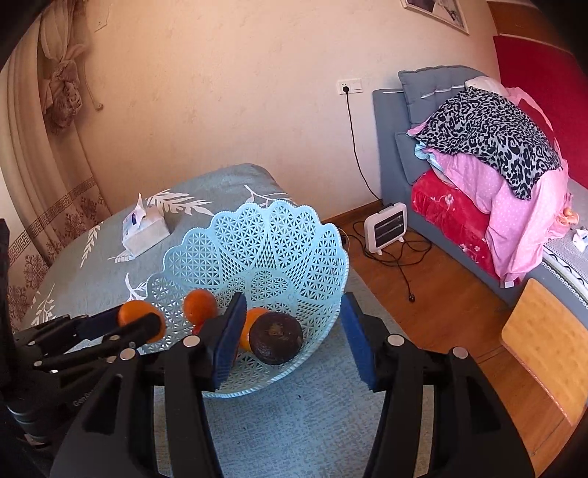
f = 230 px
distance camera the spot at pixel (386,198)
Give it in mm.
The depth is 1510 mm.
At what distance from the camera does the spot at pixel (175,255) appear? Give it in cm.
The camera is 25.4 cm from the spot at pixel (175,255).
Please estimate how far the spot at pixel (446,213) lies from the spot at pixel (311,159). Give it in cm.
Just about 82.4 cm.
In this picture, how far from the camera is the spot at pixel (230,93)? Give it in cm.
Depth: 93.8 cm.
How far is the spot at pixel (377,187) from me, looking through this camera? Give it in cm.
About 152.5 cm from the camera.
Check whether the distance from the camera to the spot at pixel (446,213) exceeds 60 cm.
yes
